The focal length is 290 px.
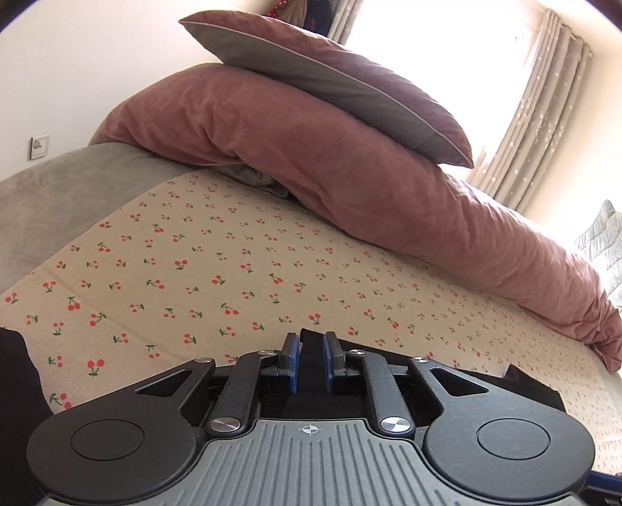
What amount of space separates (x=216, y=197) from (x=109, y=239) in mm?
191

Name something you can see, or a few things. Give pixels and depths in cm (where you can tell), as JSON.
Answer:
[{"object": "curtain", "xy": [544, 116]}, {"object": "bed", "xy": [202, 272], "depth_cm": 28.6}, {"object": "pink duvet", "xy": [350, 187], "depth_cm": 43.7}]

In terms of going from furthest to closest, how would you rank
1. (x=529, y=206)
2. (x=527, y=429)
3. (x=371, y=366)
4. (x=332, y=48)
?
(x=529, y=206), (x=332, y=48), (x=371, y=366), (x=527, y=429)

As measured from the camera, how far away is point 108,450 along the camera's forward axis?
0.143 feet

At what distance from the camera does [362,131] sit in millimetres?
442

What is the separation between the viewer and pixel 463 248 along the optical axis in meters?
0.46

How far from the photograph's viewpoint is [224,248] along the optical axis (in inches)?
12.94

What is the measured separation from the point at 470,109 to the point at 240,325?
2.45m

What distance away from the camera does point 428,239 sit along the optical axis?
45.7cm

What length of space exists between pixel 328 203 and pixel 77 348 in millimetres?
404

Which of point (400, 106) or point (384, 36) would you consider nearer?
point (400, 106)

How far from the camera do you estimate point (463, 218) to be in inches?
17.92

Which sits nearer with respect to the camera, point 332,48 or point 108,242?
point 108,242

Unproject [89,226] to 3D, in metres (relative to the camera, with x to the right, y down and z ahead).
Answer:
(-0.250, -0.049, 0.254)

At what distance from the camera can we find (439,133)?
456 millimetres

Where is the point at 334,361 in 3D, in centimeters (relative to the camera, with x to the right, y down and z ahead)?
(0.9, 3.4, 10.4)

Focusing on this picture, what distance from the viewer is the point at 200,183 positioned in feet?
1.41

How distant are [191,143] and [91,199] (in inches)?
8.03
